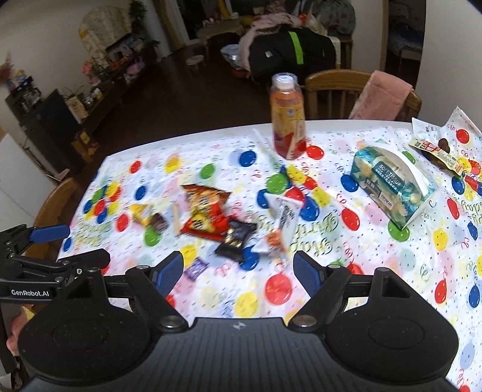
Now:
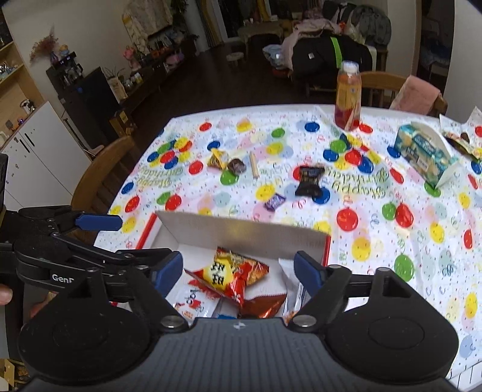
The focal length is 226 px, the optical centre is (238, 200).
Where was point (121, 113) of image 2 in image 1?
[82, 134]
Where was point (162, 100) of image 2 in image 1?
[123, 114]
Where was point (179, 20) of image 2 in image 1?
[137, 27]
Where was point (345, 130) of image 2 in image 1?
[287, 159]
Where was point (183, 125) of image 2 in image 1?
[116, 165]
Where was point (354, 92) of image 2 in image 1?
[292, 113]
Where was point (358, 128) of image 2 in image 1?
[304, 153]
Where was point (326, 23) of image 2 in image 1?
[284, 18]
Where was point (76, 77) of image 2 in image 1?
[35, 102]
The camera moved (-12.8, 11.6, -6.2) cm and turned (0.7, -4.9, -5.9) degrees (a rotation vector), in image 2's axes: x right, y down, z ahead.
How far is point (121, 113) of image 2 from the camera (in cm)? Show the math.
In image 1: (82, 134)
Lens distortion: too large to triangulate
Depth by eye ≈ 210.0 cm
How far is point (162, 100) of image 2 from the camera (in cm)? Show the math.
In image 1: (123, 114)
Lens distortion: too large to triangulate
Depth by eye ≈ 267.6 cm
